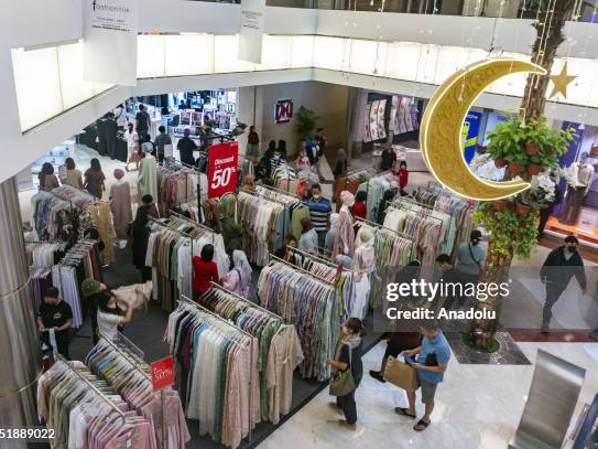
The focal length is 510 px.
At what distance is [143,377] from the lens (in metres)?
4.73

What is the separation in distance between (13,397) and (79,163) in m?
11.8

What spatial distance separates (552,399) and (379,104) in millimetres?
15838

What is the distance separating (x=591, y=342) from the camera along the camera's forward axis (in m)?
8.42

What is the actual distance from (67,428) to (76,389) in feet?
1.12

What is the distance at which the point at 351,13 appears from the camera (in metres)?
13.1

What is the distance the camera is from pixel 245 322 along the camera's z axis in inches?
226

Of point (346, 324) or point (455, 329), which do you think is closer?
point (346, 324)

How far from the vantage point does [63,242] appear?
7.60 metres

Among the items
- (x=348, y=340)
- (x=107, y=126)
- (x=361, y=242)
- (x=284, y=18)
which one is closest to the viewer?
(x=348, y=340)

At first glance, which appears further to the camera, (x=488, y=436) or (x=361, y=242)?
(x=361, y=242)

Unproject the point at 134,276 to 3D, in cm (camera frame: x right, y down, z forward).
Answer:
(-288, 91, 907)

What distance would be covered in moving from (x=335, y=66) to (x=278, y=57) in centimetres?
172

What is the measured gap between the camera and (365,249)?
24.6 ft

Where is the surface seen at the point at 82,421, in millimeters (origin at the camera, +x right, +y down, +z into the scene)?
(-1786, 1625, 4265)

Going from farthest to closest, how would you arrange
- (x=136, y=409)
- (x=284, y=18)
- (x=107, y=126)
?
(x=107, y=126) → (x=284, y=18) → (x=136, y=409)

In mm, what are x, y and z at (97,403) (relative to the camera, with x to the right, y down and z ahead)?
(-1722, 1526, 4423)

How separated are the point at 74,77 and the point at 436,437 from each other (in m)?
5.79

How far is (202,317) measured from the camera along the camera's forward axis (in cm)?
566

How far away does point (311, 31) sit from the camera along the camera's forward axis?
45.5 ft

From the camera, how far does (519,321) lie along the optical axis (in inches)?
347

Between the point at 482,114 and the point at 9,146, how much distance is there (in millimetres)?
13075

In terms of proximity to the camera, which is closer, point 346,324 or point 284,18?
point 346,324
